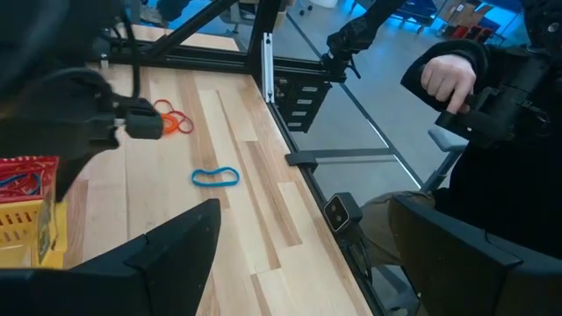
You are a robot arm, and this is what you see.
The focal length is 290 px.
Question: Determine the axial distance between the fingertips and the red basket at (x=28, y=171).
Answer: 22.7 cm

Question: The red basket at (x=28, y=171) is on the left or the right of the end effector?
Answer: left

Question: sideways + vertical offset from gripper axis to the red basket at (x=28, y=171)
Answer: left 32.8 cm / down 7.7 cm

